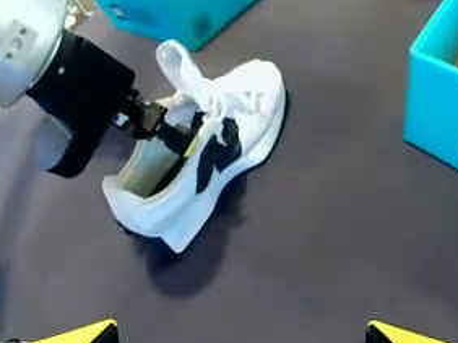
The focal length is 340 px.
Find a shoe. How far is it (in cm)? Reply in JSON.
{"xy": [164, 194], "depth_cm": 35.9}
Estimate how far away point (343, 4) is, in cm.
53.5
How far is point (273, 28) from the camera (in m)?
0.557
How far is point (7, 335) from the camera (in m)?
0.451
